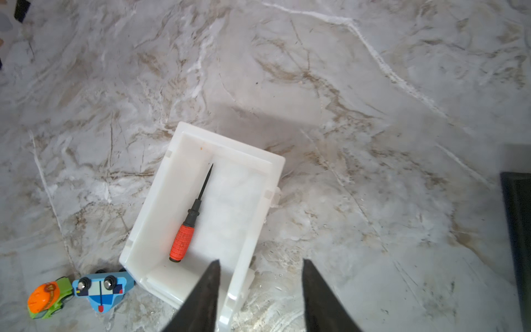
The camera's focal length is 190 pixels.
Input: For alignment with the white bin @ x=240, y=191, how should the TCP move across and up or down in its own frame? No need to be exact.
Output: 3 centimeters to the left, 5 centimeters down
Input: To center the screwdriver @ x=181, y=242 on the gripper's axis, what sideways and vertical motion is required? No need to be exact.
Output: 10 centimeters to the left, 10 centimeters down
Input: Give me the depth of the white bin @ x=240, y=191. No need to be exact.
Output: ~25 centimeters
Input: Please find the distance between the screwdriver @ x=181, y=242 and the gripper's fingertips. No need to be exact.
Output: ~18 centimeters
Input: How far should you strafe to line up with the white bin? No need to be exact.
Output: 3 centimeters to the left
